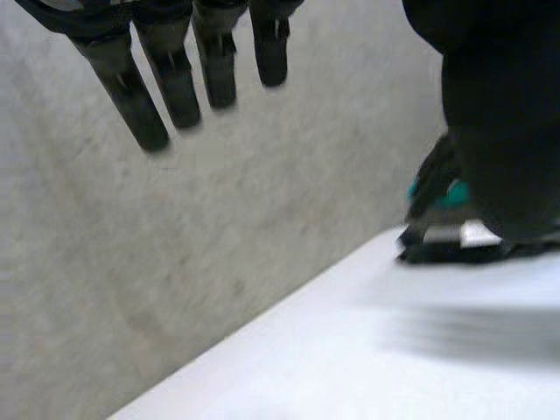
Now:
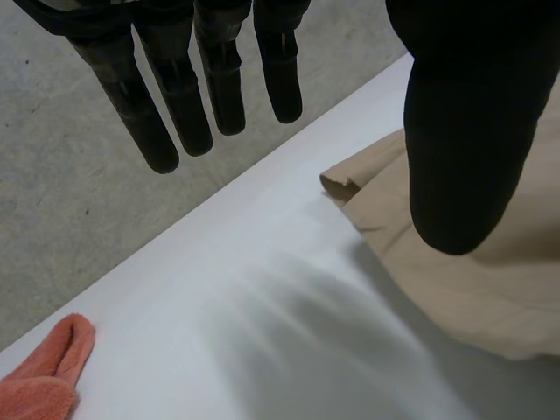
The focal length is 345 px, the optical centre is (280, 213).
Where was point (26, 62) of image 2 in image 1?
out of view
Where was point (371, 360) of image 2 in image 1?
out of view
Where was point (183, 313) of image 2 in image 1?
out of view
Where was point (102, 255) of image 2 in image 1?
out of view
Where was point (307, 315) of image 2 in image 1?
out of view
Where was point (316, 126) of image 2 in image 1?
[263, 324]
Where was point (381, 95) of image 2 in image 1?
[327, 302]
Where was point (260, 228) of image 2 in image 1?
out of view
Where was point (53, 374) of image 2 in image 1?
out of view
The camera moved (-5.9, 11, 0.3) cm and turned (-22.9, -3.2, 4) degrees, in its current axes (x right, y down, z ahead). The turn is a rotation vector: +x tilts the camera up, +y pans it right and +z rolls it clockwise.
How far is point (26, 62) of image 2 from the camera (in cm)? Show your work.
Match in image 1: out of view, so can't triangulate
Estimated depth ≈ 48.6 cm
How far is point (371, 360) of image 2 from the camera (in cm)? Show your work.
Match in image 1: out of view, so can't triangulate
Estimated depth ≈ 18.6 cm
